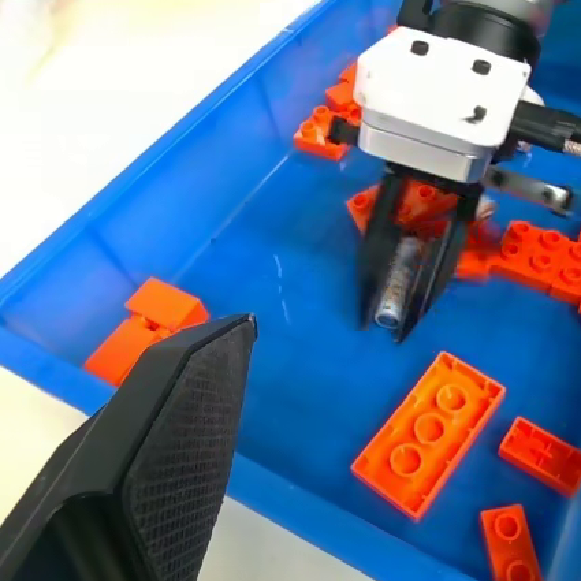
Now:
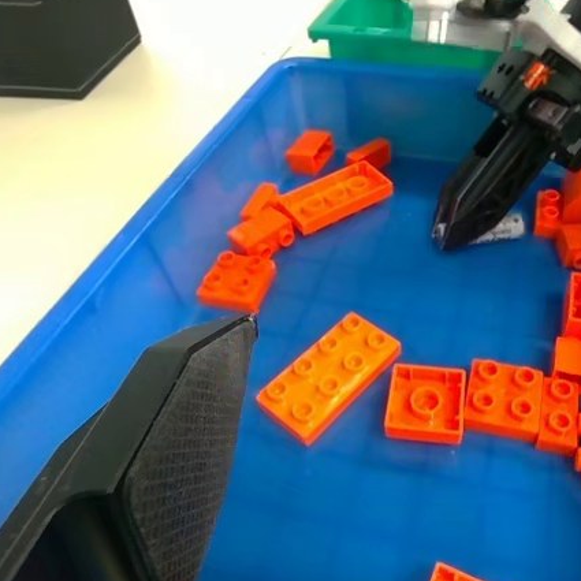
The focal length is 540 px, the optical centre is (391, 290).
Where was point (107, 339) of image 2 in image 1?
[220, 154]
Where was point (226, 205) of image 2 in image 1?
[327, 67]
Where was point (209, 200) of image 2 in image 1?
[313, 58]
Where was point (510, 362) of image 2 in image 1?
[542, 226]
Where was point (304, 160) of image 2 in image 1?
hidden
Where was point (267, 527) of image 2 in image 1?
[321, 312]
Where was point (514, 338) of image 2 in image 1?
hidden
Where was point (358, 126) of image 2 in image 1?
hidden
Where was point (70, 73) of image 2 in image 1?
out of view
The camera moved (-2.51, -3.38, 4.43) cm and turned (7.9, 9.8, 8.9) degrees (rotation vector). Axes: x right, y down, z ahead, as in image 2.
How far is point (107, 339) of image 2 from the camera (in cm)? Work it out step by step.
Same point in image 1: (220, 154)
Lens distortion: small
With the camera's turn undone = (220, 154) rotated by (-7.9, -9.8, -8.9) degrees = (102, 260)
Parallax in y = 260 - 339 = -79 px
Pixels from centre = 260 - 290 = -30 px
Depth = (focal length * move down - pixels from centre * move ahead) / parallax = (540 * (-3.38) - (-30) * 4.43) / (-79) = (-1825.2 - (-132.9)) / (-79) = -1692.3 / (-79) = 21.4 cm
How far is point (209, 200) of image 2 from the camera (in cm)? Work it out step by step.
Same point in image 1: (313, 58)
Lens distortion: small
With the camera's turn undone = (313, 58) rotated by (-7.9, -9.8, -8.9) degrees = (192, 155)
Parallax in y = 155 - 200 = -45 px
Pixels from centre = 155 - 290 = -135 px
Depth = (focal length * move down - pixels from centre * move ahead) / parallax = (540 * (-3.38) - (-135) * 4.43) / (-45) = (-1825.2 - (-598.05)) / (-45) = -1227.15 / (-45) = 27.3 cm
